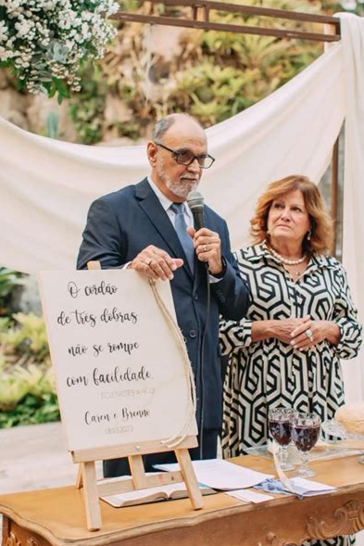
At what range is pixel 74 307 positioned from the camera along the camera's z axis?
2.03 metres

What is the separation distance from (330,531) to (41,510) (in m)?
0.76

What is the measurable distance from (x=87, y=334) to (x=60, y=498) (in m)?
0.45

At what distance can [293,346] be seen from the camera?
9.63 feet

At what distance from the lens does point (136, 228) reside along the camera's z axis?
263 centimetres

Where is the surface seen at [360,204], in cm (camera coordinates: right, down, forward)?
(81, -31, 399)

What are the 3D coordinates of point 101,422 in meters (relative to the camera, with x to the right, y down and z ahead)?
(-0.18, 0.34, 2.01)

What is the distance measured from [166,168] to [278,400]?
0.90 meters

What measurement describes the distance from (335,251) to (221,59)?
5.66 metres

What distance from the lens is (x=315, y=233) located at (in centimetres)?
310

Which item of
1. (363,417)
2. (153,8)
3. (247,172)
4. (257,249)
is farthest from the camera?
(153,8)

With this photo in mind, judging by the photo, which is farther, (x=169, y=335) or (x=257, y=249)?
(x=257, y=249)

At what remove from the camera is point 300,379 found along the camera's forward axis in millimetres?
2987

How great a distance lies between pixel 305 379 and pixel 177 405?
0.97m

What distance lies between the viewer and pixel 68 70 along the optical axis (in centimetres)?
276

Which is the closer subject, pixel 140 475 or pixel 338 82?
pixel 140 475

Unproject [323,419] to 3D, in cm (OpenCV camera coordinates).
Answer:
(48, 50, 300)

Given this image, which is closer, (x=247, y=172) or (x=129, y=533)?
(x=129, y=533)

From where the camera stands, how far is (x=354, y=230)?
157 inches

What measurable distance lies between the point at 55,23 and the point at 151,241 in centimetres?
70

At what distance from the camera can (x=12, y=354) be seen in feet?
28.8

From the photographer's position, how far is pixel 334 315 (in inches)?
123

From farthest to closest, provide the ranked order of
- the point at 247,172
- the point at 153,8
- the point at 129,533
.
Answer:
1. the point at 153,8
2. the point at 247,172
3. the point at 129,533
